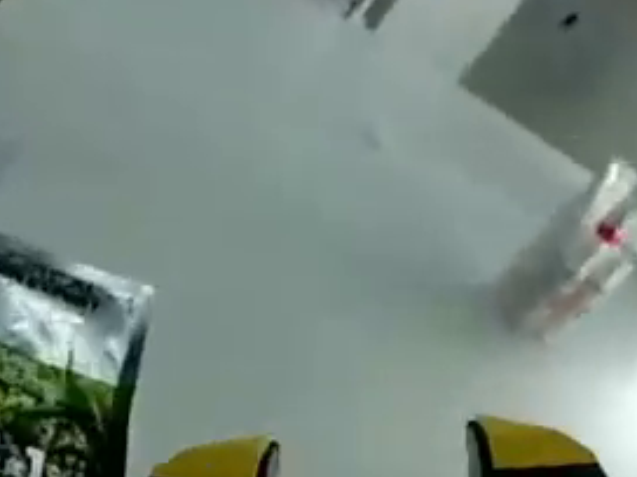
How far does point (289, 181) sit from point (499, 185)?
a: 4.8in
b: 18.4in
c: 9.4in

b: 18.4in

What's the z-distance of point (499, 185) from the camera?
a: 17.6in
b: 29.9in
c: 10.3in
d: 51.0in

b: 29.9in

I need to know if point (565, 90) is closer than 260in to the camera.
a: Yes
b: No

a: Yes

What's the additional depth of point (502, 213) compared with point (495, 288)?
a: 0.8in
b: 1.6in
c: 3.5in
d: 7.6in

d: 7.6in

